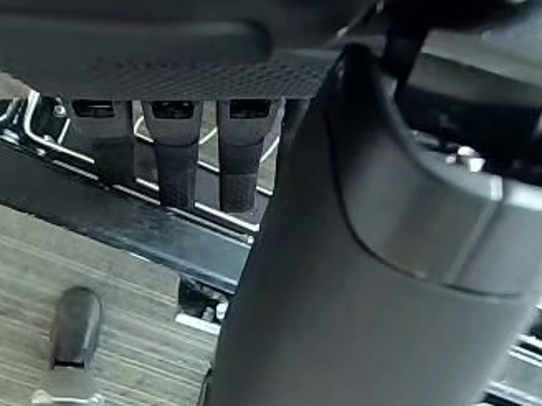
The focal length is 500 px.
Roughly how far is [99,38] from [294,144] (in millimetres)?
28

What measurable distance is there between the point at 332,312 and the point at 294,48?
3.4 cm

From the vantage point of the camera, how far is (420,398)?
0.214 feet

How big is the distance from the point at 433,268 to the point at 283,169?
0.070 feet

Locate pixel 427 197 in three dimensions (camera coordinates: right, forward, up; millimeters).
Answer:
(16, 54, 1)

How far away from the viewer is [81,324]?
2.246 feet

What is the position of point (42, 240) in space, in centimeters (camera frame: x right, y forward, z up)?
(-33.6, 70.1, -5.5)

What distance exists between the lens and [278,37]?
0.200ft

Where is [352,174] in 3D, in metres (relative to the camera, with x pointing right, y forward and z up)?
(0.009, 0.057, 0.003)

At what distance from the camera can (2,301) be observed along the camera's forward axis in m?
0.69

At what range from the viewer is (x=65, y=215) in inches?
6.35

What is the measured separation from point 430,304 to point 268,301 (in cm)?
2.0

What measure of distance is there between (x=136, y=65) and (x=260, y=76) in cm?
2.0

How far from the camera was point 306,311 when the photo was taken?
64mm

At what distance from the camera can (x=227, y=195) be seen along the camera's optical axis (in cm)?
16.8

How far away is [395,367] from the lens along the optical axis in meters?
0.06

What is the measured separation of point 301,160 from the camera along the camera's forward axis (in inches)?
2.46
